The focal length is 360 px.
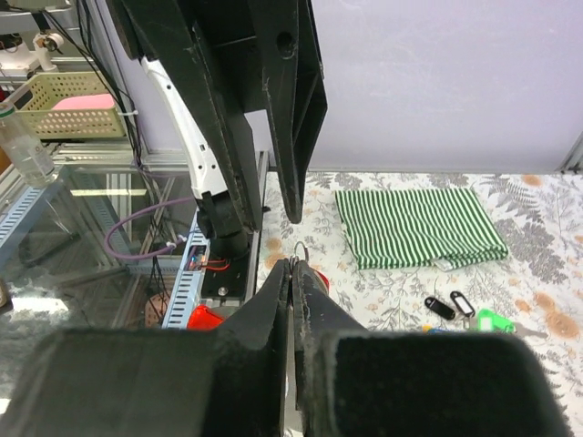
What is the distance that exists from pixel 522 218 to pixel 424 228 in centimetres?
20.9

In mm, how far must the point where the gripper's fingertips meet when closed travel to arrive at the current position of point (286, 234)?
508

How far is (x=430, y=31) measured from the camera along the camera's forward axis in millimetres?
647

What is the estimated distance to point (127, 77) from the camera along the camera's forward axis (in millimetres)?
709

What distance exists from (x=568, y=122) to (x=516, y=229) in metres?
0.312

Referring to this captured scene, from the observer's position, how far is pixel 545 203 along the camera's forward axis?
2.359 ft

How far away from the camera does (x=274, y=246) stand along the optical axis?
25.11 inches

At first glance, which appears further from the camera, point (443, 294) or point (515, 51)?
point (515, 51)

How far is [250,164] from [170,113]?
337mm

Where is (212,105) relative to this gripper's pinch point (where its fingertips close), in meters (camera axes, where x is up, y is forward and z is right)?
(0.070, 0.008, -0.036)

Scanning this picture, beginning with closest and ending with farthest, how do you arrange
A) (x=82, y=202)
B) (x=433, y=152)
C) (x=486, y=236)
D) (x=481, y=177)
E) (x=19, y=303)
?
(x=19, y=303) → (x=486, y=236) → (x=82, y=202) → (x=481, y=177) → (x=433, y=152)

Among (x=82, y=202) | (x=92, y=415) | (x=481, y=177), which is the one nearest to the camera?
(x=92, y=415)

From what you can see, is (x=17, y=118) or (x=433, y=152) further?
(x=433, y=152)

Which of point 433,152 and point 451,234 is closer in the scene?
point 451,234

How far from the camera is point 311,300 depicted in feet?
0.324

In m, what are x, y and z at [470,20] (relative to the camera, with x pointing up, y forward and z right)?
(0.363, 0.632, 0.315)

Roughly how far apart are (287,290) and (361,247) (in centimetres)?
52.8

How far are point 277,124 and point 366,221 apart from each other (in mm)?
535

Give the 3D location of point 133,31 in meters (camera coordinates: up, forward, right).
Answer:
(0.229, 0.421, -0.193)

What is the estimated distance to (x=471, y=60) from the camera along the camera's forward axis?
68.1 centimetres

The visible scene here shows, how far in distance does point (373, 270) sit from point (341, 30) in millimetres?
440

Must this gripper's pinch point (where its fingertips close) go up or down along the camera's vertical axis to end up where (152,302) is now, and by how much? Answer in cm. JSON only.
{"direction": "down", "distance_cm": 10.7}

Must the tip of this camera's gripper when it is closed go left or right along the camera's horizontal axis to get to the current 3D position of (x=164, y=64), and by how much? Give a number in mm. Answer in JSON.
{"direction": "left", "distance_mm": 54}

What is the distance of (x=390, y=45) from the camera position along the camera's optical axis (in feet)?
2.182

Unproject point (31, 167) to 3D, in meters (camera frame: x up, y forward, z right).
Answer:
(0.113, 0.715, -0.534)

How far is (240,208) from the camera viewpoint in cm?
17.3

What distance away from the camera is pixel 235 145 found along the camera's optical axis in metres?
0.168
